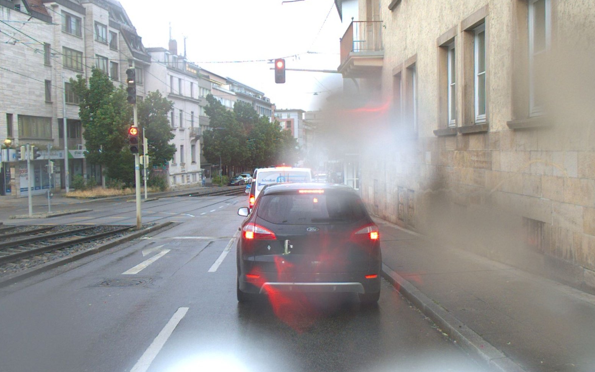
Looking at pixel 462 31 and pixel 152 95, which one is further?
pixel 152 95

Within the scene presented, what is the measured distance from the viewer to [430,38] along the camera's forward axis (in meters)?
14.4

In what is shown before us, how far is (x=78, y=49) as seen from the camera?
59085 mm

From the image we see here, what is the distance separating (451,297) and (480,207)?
13.9 ft

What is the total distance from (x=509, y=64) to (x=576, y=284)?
11.6ft

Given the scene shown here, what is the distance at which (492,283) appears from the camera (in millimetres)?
8133

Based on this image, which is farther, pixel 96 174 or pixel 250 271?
pixel 96 174

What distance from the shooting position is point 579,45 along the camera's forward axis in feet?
24.2

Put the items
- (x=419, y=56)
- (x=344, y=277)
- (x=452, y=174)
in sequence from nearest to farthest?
(x=344, y=277) → (x=452, y=174) → (x=419, y=56)

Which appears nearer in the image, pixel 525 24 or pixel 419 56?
pixel 525 24

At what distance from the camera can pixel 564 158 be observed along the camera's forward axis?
7832mm

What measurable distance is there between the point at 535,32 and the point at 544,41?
0.19 metres

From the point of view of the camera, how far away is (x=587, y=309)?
6.36 metres

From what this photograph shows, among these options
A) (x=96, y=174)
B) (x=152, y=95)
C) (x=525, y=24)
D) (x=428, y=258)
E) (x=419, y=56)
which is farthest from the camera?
(x=152, y=95)

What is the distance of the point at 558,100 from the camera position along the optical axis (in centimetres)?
797

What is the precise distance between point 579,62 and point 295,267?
4.12 m

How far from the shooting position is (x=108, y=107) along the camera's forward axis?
5261 centimetres

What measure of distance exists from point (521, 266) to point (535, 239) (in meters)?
0.46

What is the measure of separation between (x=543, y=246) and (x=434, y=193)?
19.1 ft

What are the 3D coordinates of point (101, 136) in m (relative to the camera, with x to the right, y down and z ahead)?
(-17.18, -4.17, 53.65)

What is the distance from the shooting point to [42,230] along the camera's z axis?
22.1 metres

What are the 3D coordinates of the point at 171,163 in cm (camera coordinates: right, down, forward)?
(-1523, -263, 7432)

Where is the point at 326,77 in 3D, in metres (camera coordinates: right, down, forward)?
(1.24, -4.42, 26.23)
